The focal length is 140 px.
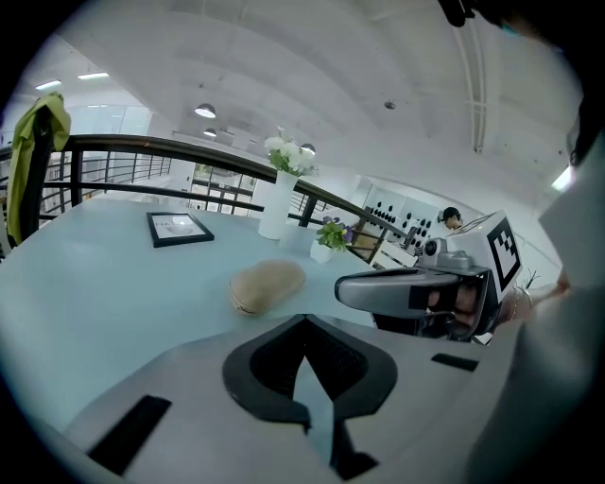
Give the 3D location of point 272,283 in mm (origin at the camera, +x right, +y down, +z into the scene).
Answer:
(-48, 65, 222)

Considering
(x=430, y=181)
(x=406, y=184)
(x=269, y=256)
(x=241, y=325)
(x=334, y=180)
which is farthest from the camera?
(x=334, y=180)

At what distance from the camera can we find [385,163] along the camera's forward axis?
3.041m

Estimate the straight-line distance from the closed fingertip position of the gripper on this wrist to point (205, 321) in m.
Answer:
0.157

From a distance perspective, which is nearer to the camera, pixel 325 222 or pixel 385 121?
pixel 325 222

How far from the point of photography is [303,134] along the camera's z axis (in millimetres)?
4112

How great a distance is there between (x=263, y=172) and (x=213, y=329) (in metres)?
0.729

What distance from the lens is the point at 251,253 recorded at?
36.9cm

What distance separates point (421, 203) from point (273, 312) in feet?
17.006

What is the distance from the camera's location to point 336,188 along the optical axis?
4.678m

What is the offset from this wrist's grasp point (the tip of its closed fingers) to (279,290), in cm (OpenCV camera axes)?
(-4.6, 2.5, 11.7)

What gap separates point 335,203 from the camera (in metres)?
1.070

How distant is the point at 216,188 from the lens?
4.536m

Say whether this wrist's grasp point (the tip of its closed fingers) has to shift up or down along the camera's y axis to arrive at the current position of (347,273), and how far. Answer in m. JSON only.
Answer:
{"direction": "down", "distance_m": 0.053}

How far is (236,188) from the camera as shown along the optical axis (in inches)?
188.07

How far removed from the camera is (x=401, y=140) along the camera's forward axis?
8.687 ft

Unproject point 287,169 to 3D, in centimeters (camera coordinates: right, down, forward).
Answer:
(-4.6, -23.1, 41.9)

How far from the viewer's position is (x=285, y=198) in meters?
0.481

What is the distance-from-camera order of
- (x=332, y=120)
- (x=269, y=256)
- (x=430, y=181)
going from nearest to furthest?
(x=269, y=256)
(x=430, y=181)
(x=332, y=120)

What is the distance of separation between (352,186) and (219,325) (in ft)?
16.472

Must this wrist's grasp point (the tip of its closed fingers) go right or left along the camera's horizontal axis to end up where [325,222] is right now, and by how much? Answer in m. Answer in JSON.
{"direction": "right", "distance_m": 0.065}

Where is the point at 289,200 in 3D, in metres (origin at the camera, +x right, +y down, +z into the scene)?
(-0.045, -0.151, 0.496)

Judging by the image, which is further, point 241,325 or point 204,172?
point 204,172

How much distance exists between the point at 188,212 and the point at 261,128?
5.262 m

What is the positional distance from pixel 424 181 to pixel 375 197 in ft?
7.675

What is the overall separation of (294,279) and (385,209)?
5.273 m
